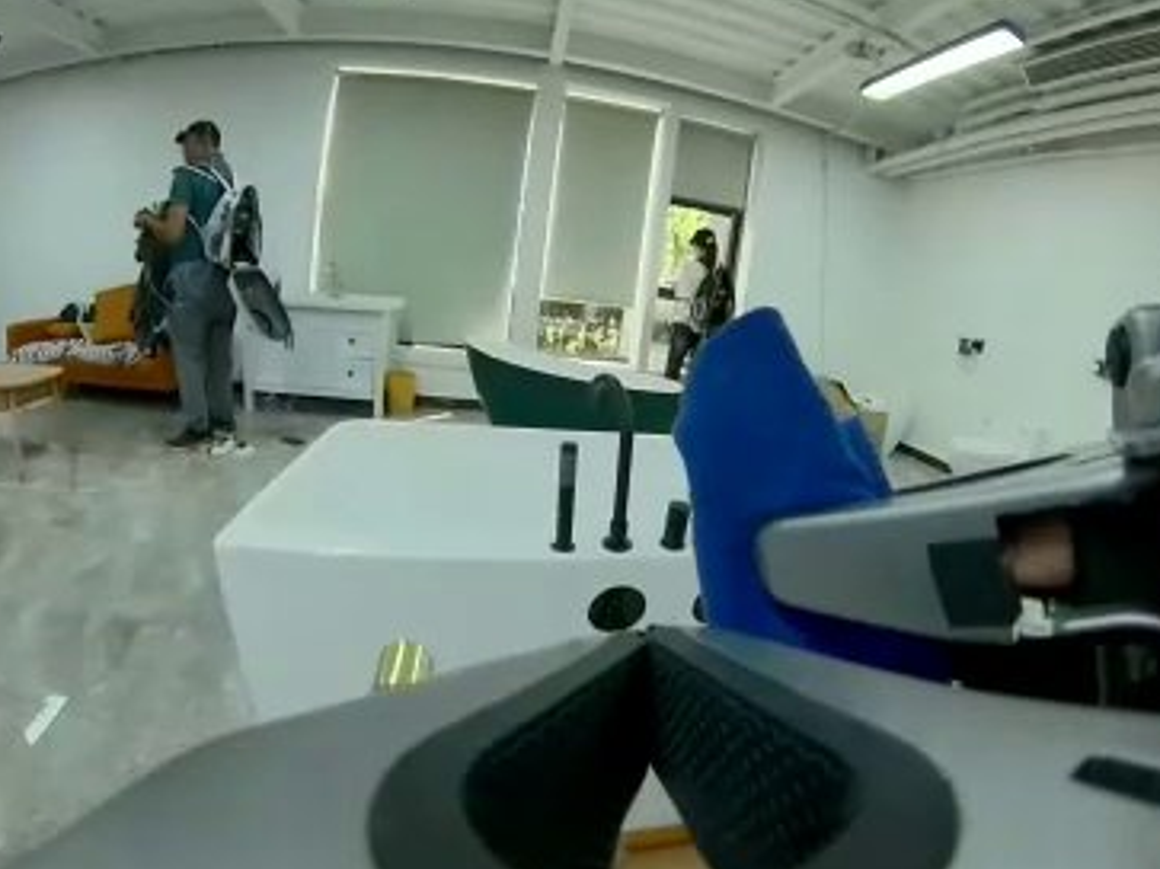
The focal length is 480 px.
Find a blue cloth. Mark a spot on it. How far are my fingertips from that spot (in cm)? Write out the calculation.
Where the fingertips would meet: pixel (675, 617), depth ~ 11.0 cm
Blue cloth: pixel (762, 442), depth ~ 14.2 cm
Forward = object depth - fingertip depth = 14.2 - 11.0 = 3.2 cm
Right of the fingertips ~ 2.8 cm
Down from the fingertips ~ -3.9 cm
Total distance = sqrt(forward**2 + right**2 + down**2) = sqrt(3.2**2 + 2.8**2 + (-3.9)**2) = 5.8 cm
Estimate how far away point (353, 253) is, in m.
3.29
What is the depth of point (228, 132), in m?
2.66
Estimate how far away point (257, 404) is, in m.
2.88
